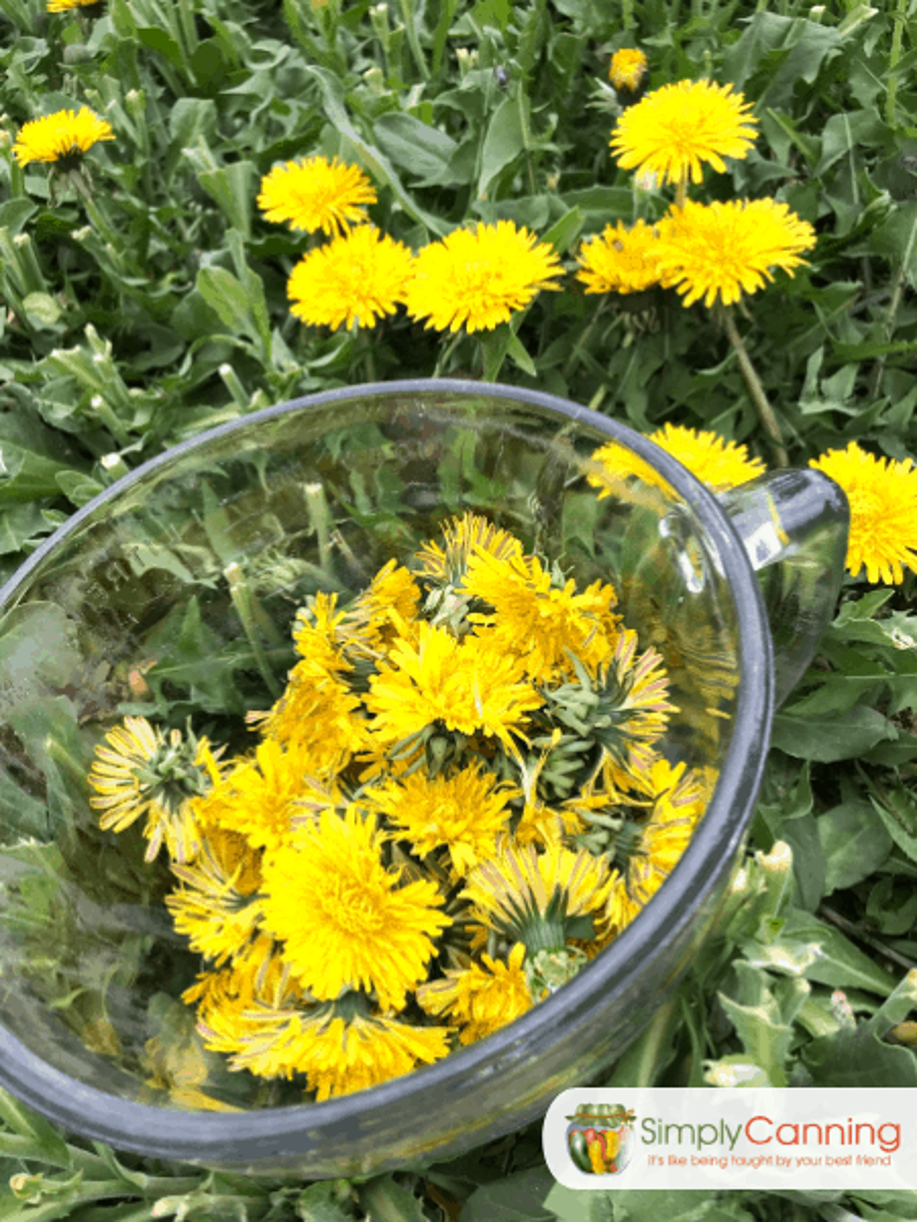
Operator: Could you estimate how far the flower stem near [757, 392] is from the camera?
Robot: 499 millimeters.
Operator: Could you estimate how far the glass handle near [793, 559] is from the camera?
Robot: 357 millimeters.
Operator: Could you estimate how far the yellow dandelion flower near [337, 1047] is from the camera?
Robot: 306 millimeters.
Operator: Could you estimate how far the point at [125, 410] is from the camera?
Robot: 538 millimeters.
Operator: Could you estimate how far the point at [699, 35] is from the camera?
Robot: 571 millimeters.
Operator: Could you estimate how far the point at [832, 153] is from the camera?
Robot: 530 millimeters.
